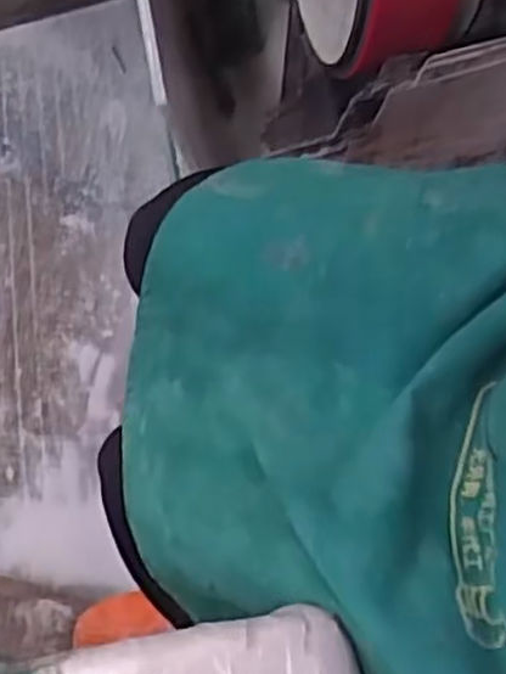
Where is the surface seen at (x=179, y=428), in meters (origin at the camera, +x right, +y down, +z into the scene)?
(-0.052, 0.064, 0.602)

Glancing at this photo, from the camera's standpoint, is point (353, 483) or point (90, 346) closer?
point (353, 483)

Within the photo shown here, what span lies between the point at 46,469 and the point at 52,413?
0.083 meters

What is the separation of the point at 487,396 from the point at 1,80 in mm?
1119

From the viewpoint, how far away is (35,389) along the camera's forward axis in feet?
4.049

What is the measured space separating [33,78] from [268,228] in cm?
97.7

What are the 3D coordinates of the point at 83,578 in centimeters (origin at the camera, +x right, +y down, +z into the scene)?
(-23.1, 32.7, 115.7)

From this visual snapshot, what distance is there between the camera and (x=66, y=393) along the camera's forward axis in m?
1.242

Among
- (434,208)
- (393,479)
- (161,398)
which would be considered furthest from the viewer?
(161,398)

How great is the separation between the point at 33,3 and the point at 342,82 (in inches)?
31.55

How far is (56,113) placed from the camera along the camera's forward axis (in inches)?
53.60

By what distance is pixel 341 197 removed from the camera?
54.7 cm

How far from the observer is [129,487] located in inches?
23.19

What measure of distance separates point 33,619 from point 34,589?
0.157 metres

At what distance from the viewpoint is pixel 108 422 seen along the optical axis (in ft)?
4.092

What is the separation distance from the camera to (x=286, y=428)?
21.12 inches

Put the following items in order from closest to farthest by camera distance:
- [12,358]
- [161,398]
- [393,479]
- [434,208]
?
[393,479]
[434,208]
[161,398]
[12,358]

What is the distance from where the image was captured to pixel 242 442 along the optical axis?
0.586 meters

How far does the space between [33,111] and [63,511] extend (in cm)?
64.2

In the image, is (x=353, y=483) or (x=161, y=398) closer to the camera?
(x=353, y=483)

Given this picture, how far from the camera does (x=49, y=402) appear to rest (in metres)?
1.232

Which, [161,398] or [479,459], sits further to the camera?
[161,398]

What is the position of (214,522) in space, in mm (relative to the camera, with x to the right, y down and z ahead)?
(-26, 119, 560)
